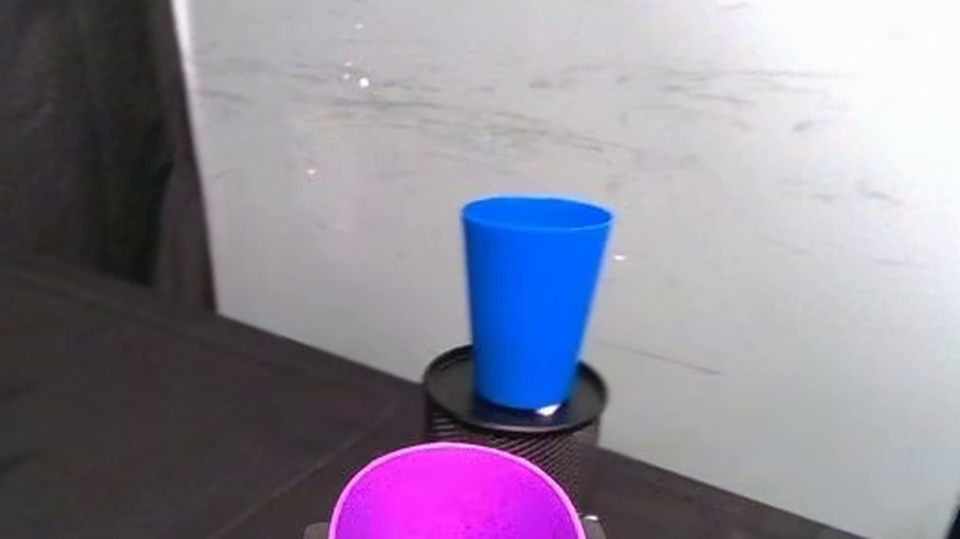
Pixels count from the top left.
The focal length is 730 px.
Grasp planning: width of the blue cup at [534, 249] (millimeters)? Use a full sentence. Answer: For the blue cup at [534, 249], the width is 50 millimeters.
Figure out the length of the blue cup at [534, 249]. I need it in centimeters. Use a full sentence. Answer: Physically, the blue cup at [534, 249] is about 9.5 centimeters in length.
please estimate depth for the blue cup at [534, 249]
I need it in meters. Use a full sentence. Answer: In this image, the depth of the blue cup at [534, 249] is roughly 0.282 meters.
